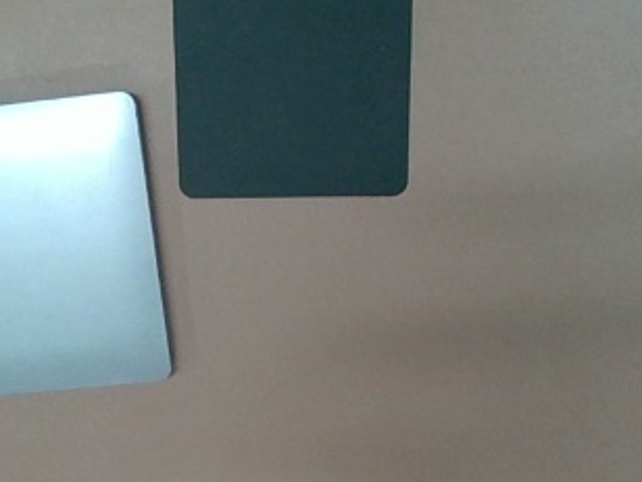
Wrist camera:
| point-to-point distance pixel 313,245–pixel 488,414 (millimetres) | 190 |
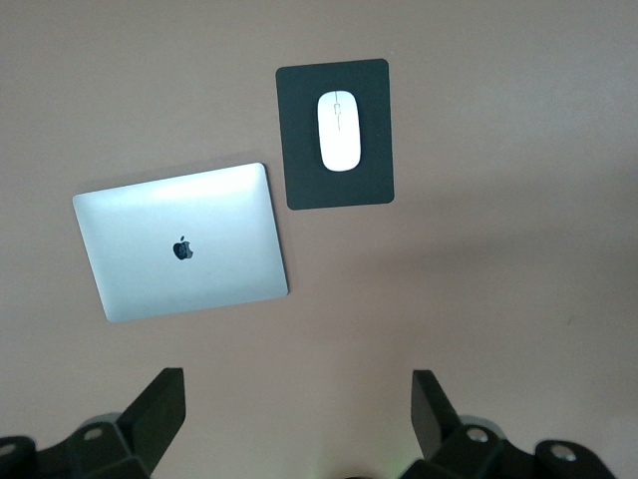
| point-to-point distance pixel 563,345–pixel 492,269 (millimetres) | 183 |
